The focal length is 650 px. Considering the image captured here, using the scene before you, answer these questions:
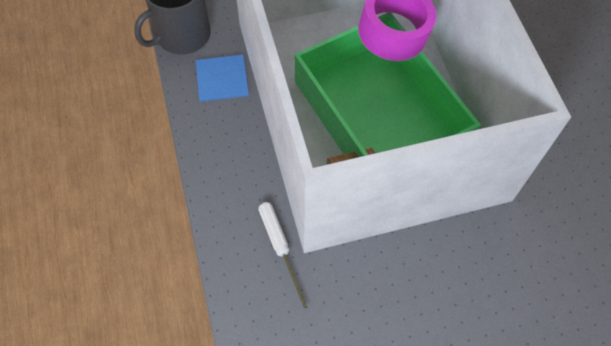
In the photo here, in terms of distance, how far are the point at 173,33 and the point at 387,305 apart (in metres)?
0.50

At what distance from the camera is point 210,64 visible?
3.289 feet

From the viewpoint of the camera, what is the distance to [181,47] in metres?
1.00

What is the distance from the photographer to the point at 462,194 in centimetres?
83.2

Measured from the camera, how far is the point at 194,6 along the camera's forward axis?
0.94m

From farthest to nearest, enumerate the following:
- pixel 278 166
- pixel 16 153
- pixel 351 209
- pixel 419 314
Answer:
pixel 16 153 → pixel 278 166 → pixel 419 314 → pixel 351 209

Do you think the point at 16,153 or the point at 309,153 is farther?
the point at 16,153

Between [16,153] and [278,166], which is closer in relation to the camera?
[278,166]

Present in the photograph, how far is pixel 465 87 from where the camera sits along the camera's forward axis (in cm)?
95.1

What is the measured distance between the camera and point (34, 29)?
206.4 centimetres

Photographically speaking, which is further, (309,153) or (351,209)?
(309,153)

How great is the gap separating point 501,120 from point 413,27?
0.26 m

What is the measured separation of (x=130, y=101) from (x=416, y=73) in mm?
1192

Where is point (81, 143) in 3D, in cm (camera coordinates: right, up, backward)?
(-64.4, 8.4, -187.7)

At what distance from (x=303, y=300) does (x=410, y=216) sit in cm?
17.6

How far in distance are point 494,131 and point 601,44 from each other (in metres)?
0.45

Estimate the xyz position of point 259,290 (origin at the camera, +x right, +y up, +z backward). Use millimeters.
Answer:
(-60, -153, -846)

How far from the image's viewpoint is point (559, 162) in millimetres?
936

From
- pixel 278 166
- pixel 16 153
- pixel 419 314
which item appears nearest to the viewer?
pixel 419 314

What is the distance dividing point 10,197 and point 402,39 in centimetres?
134.0

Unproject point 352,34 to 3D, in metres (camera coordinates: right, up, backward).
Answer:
(0.069, 0.203, -0.959)

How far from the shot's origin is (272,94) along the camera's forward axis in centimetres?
79.7

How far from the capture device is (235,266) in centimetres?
86.1
